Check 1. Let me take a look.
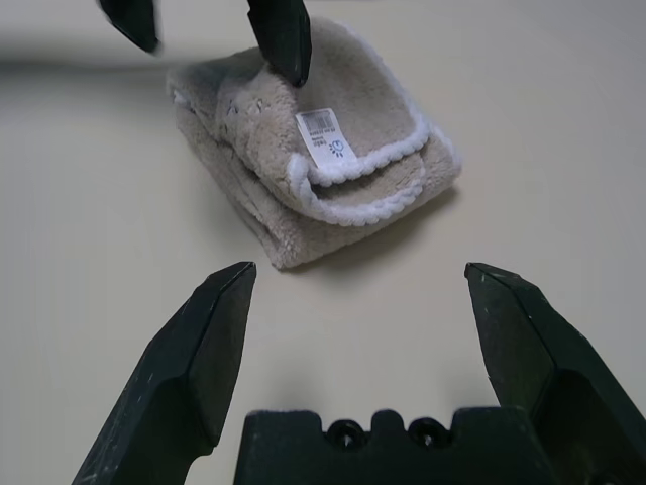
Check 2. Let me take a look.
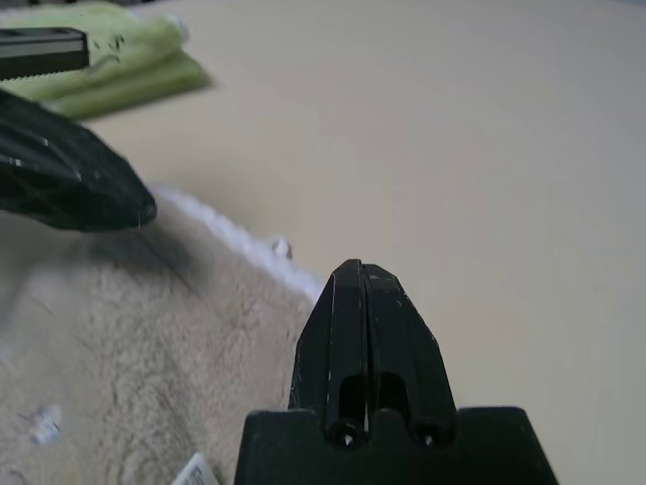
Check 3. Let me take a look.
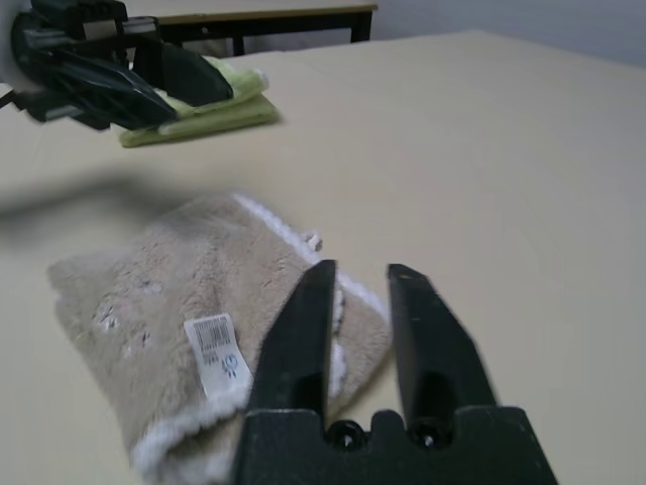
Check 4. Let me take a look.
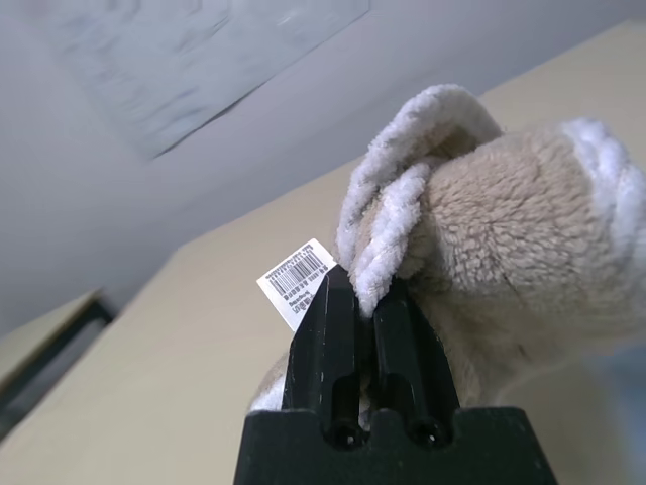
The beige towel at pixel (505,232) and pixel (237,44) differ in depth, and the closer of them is the beige towel at pixel (505,232).
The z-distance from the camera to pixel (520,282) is 10.8 centimetres.
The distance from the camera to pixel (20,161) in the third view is 36.7 centimetres.
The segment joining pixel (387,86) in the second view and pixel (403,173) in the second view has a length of 16.2 centimetres.
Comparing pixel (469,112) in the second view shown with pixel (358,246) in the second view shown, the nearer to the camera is pixel (358,246) in the second view shown.
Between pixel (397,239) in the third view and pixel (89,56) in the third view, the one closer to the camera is pixel (89,56) in the third view.
